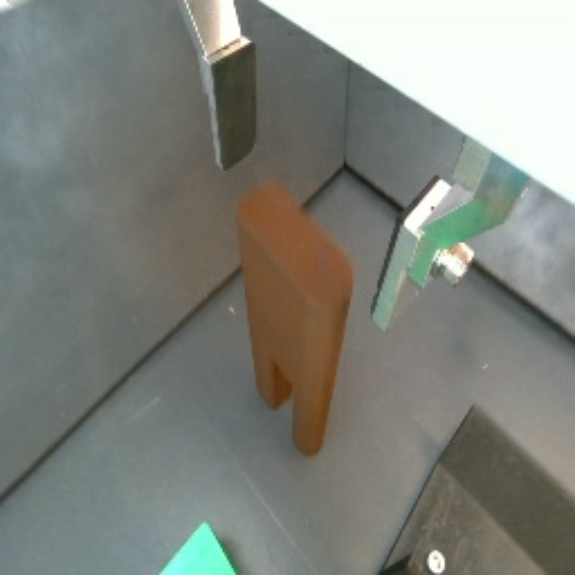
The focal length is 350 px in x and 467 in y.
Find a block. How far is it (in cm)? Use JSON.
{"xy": [297, 281], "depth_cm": 14.6}
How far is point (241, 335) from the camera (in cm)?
30.9
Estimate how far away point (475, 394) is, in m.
0.282
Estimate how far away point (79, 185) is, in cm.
26.2
